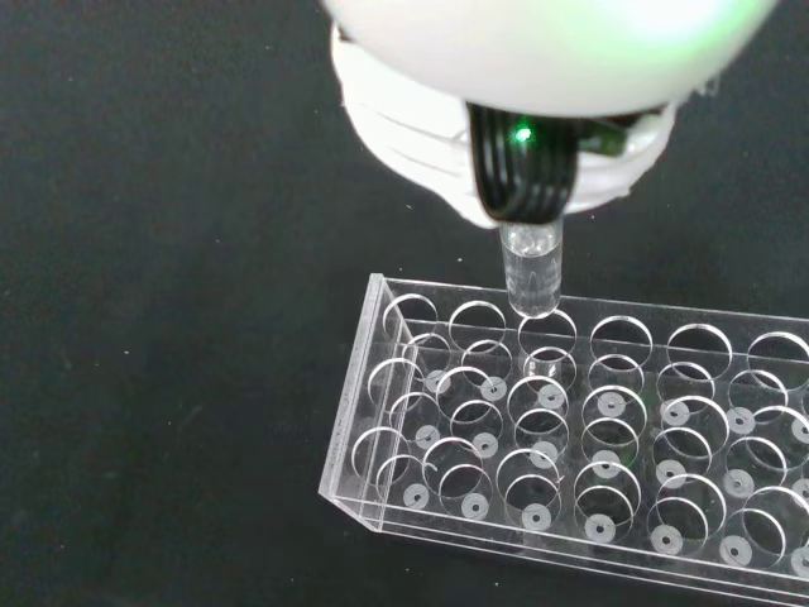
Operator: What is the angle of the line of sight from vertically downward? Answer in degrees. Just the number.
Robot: 26
